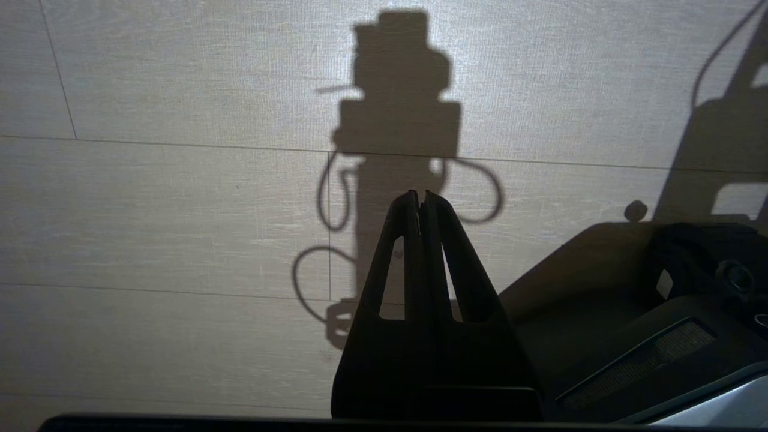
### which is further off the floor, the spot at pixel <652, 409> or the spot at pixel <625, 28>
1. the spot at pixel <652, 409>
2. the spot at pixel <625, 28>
1

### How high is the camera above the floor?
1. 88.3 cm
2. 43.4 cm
2

